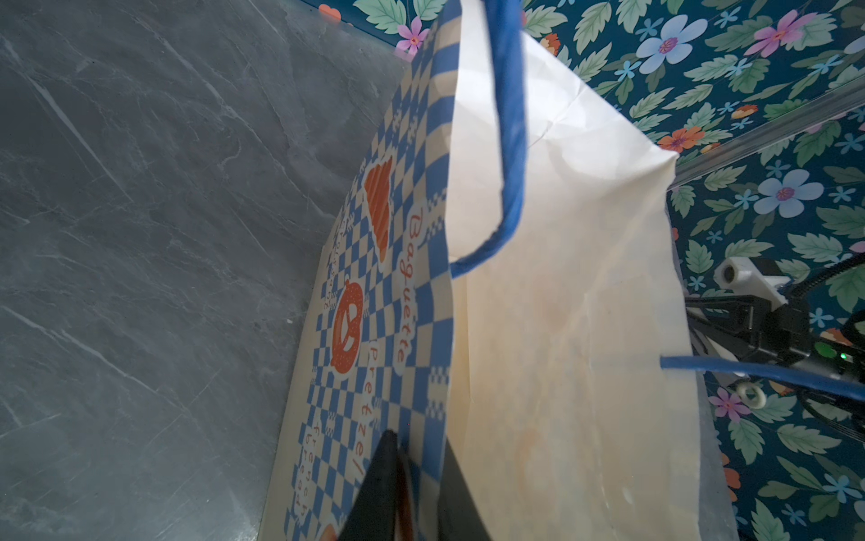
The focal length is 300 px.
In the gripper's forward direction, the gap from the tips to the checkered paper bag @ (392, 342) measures 1 in.
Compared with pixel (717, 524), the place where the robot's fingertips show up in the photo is higher.
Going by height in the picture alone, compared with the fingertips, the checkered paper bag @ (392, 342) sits higher.
